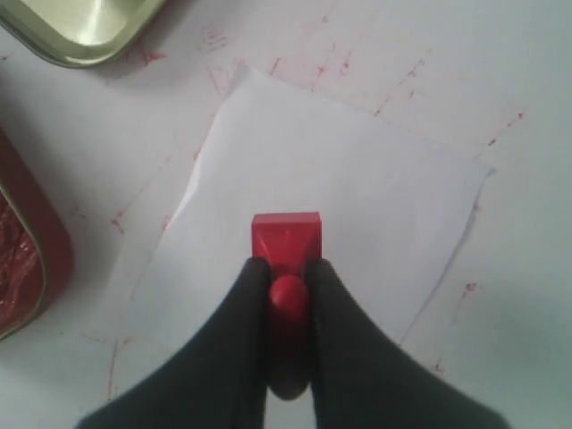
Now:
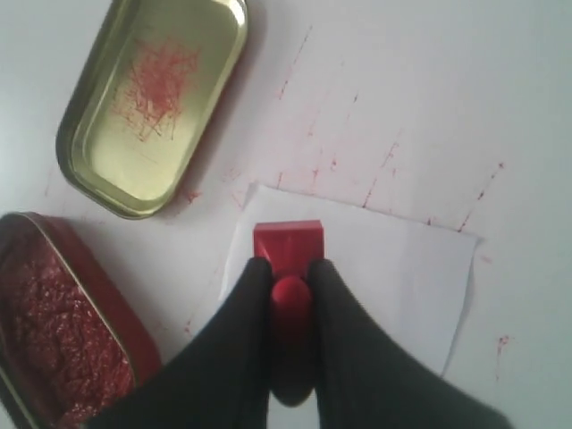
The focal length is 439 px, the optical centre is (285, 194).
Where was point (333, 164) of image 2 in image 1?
[345, 66]
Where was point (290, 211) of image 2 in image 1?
[280, 109]
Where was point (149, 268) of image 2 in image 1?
[72, 137]
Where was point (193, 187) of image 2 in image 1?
[154, 45]
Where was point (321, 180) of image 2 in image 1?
[326, 80]
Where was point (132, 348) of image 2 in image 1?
[36, 233]
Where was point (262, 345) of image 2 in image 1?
on the gripper
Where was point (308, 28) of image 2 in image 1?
out of view
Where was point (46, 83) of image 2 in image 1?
out of view
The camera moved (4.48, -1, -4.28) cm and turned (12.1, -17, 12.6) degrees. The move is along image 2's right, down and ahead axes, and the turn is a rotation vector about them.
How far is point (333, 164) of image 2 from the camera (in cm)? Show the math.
Same point in image 1: (345, 66)
Lens distortion: small
Corrected for the turn = (345, 66) rotated by (-12.1, 17, -12.6) degrees = (460, 131)
Shift in x = 460 − 333 = 127 px
Pixels from centre = 460 − 285 = 175 px
Depth = (focal length × move right − pixels from centre × move ahead) ÷ shift = (439 × 4.48 − 175 × (-4.28)) ÷ 127 = (1966.72 − (-749)) ÷ 127 = 2715.72 ÷ 127 = 21.4 cm
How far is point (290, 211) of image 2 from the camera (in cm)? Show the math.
Same point in image 1: (280, 109)
Lens distortion: small
Corrected for the turn = (280, 109) rotated by (-12.1, 17, -12.6) degrees = (403, 190)
Shift in x = 403 − 290 = 113 px
Pixels from centre = 403 − 285 = 118 px
Depth = (focal length × move right − pixels from centre × move ahead) ÷ shift = (439 × 4.48 − 118 × (-4.28)) ÷ 113 = (1966.72 − (-505.04)) ÷ 113 = 2471.76 ÷ 113 = 21.9 cm
